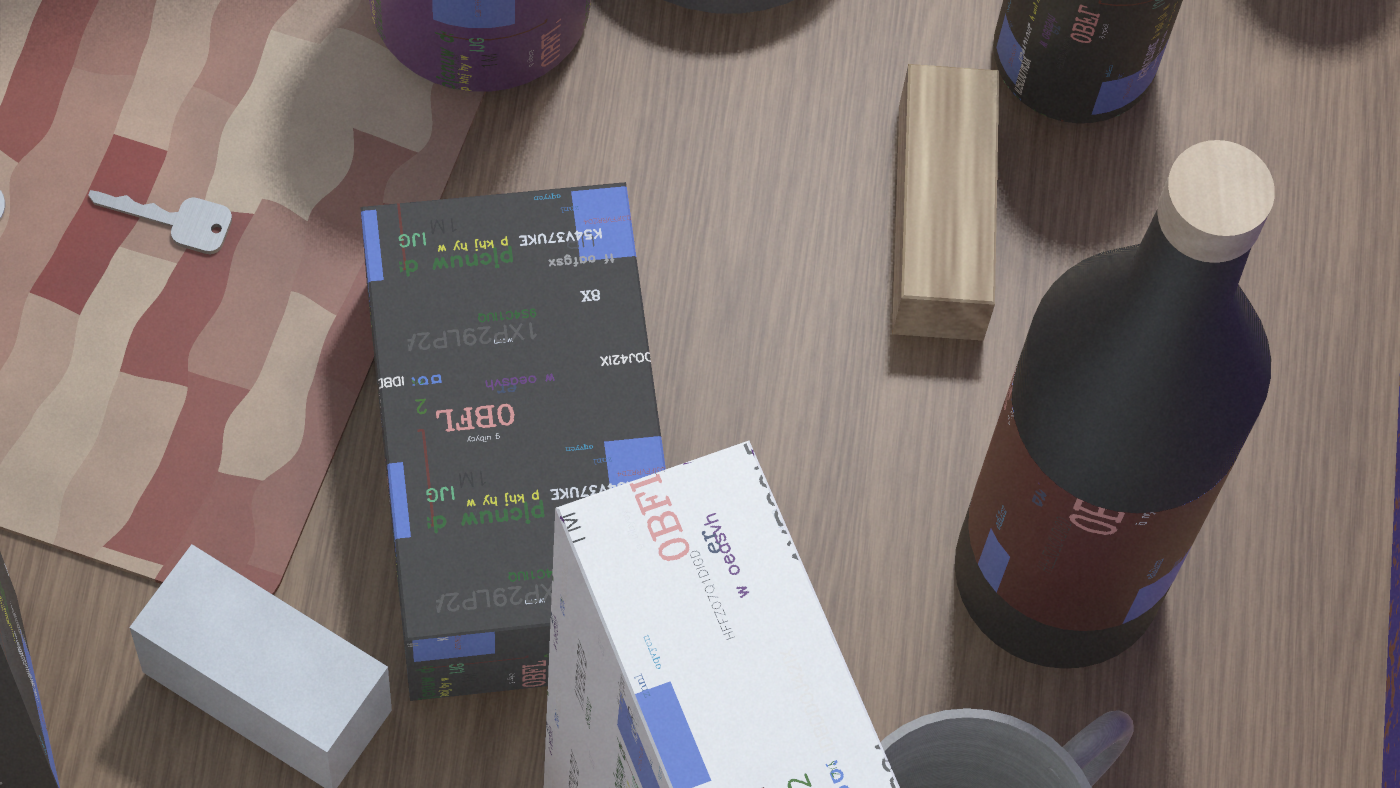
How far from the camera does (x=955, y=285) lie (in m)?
1.239

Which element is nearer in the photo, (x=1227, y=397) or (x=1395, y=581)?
(x=1227, y=397)

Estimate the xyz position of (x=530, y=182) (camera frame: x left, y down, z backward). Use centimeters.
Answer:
(6.3, -7.9, -128.3)

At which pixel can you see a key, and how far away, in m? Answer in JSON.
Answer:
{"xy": [182, 222], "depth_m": 1.262}

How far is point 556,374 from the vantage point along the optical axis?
117.9cm

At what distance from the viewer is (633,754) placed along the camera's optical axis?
0.958 meters

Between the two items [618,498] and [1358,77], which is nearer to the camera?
[618,498]

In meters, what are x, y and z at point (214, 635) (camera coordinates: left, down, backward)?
(0.163, 0.081, -1.153)

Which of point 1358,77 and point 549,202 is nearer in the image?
point 549,202

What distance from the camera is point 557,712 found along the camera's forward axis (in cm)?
108.4

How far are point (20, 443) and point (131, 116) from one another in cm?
13.7

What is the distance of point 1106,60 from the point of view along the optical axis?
1255 mm

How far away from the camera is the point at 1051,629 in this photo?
118.4cm

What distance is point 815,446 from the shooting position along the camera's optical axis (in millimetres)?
1247

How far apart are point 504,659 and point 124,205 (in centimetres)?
23.7

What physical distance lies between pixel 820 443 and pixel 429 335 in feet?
0.513

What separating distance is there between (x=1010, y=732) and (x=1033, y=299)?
21.8cm

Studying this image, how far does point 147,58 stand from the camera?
129.2 cm

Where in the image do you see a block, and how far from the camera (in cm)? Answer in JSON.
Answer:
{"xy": [946, 202], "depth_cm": 125.2}
